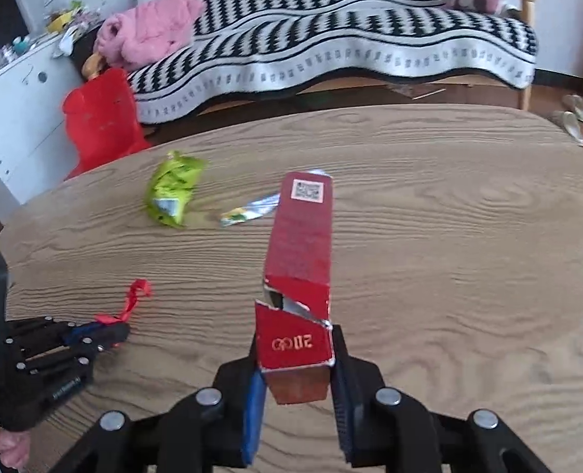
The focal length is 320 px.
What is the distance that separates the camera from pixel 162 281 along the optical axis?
291mm

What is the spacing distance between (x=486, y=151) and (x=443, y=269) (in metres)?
0.190

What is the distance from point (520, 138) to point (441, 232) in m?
0.223

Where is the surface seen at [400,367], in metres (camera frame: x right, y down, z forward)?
(0.072, 0.086, 0.188)

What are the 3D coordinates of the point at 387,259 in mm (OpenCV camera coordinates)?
(78, 18, 250)

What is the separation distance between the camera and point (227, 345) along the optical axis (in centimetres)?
23.0

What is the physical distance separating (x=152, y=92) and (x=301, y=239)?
1.128 m

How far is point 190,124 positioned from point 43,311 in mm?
917

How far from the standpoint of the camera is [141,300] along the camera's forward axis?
0.282 meters

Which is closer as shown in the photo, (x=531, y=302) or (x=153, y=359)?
(x=531, y=302)

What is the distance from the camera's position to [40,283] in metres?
0.350

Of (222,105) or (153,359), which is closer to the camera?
(153,359)

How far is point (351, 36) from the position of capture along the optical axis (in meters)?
0.798

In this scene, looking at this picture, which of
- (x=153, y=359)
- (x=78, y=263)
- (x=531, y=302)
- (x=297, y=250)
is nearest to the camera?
(x=297, y=250)

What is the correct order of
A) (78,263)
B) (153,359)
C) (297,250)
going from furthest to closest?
(78,263)
(153,359)
(297,250)

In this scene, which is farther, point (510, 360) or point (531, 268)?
point (531, 268)

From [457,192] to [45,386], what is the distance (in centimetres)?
37.8

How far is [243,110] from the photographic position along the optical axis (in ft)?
3.564

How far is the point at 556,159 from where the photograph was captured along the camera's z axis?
0.284 metres

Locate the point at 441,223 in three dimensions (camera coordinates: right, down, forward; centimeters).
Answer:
(13.3, -1.3, 26.1)

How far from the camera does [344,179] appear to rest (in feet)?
1.083

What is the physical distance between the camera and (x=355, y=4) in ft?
3.511

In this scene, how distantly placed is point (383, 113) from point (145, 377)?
1.397 feet
